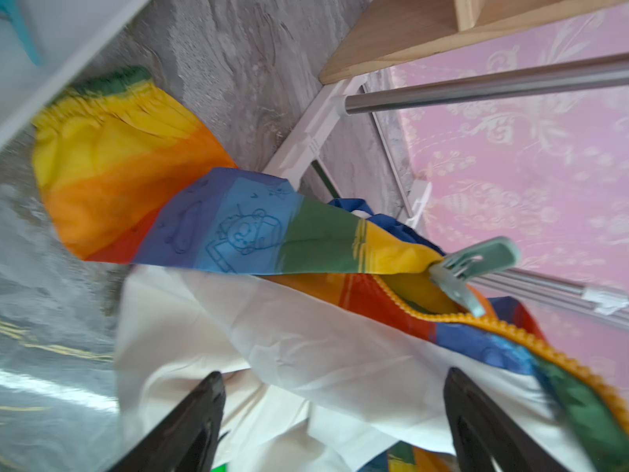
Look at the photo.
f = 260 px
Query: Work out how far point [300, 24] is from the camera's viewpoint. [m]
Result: approx. 0.356m
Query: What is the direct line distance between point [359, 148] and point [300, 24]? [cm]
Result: approx. 20.9cm
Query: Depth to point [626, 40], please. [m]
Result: approx. 0.332m
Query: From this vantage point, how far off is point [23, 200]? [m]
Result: approx. 0.216m
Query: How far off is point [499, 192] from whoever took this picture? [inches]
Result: approx. 24.2in
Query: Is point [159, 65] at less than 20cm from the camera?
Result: no
